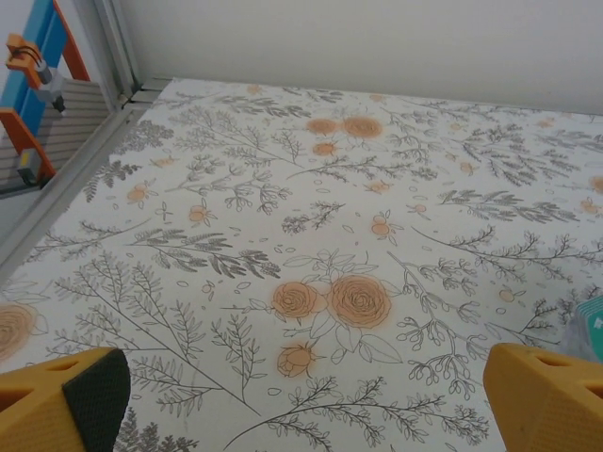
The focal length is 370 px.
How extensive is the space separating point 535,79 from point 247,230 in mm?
412

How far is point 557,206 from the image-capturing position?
301 millimetres

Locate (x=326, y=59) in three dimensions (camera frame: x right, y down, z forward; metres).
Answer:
(0.037, -0.211, 0.468)

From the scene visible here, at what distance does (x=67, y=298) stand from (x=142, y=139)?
0.176 metres

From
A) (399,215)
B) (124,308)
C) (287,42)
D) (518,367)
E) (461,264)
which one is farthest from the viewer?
(287,42)

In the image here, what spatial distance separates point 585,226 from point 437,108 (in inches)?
7.43

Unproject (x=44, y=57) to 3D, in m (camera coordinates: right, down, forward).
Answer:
(-0.250, -0.167, 0.363)

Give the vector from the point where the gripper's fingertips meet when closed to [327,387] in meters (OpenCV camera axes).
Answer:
(0.014, 0.053, 0.107)

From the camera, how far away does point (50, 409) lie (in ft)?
0.222

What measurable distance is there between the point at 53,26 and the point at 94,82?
0.075 meters

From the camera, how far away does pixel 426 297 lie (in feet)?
0.788

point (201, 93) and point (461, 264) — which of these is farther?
point (201, 93)

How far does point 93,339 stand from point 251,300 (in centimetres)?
9.4

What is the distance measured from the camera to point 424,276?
0.252 m

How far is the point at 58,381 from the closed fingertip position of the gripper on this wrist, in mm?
54

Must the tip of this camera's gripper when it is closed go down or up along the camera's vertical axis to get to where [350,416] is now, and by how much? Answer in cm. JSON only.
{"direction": "down", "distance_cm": 6.4}

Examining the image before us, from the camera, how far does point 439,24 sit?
16.54 inches

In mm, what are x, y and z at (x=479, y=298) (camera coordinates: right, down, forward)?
(118, 47, 240)

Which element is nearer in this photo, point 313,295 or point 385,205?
point 313,295

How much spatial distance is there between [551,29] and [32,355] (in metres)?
0.560

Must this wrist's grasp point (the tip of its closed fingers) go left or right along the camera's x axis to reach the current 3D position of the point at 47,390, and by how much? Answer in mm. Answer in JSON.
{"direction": "left", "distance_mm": 49}

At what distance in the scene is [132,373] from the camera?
20.3 centimetres

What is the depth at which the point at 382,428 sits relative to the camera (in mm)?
187

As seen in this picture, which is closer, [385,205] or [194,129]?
[385,205]

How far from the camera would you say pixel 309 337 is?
0.720ft

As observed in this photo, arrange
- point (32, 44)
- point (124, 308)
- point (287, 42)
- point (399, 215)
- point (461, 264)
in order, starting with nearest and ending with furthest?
point (124, 308) < point (461, 264) < point (399, 215) < point (32, 44) < point (287, 42)

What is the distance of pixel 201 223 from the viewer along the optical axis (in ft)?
0.922
